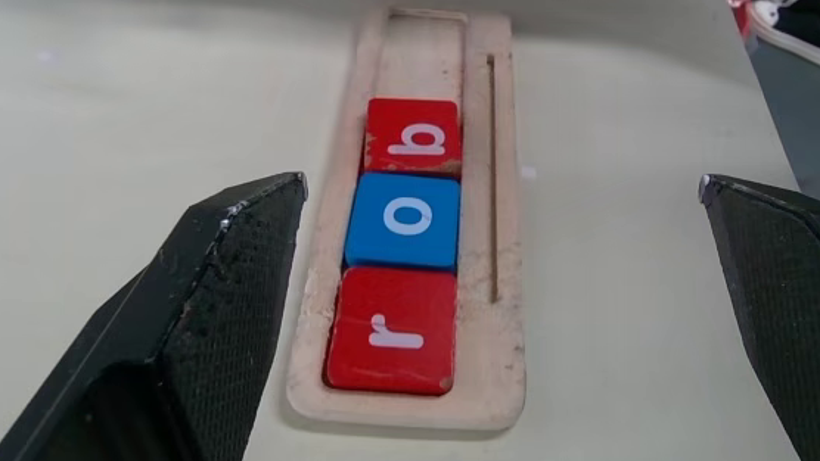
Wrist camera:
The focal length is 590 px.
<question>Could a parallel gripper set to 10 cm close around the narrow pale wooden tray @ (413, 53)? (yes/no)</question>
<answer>yes</answer>
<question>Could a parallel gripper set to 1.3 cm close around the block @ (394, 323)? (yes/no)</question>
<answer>no</answer>
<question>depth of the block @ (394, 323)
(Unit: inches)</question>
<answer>I'd estimate 5.8 in.</answer>
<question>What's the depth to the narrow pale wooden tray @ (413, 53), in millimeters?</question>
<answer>229 mm, roughly.</answer>
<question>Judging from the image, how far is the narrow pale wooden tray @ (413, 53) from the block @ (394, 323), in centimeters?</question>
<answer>The distance is about 11.6 cm.</answer>
